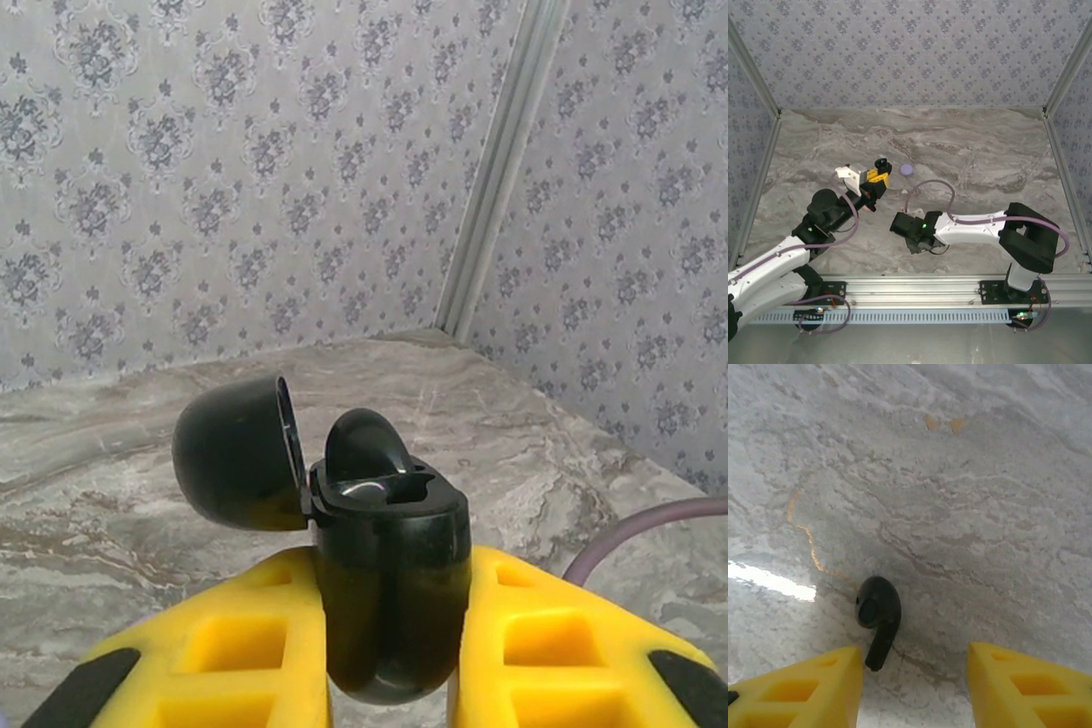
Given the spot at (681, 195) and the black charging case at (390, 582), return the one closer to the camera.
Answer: black charging case at (390, 582)
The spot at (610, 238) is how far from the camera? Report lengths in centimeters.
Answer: 76.3
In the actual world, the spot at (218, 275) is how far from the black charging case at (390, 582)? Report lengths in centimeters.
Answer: 62.7
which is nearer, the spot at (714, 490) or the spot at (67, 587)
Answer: spot at (67, 587)
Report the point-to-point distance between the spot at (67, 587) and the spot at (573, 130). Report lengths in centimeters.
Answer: 76.2
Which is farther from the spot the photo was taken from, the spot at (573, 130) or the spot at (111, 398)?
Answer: spot at (573, 130)
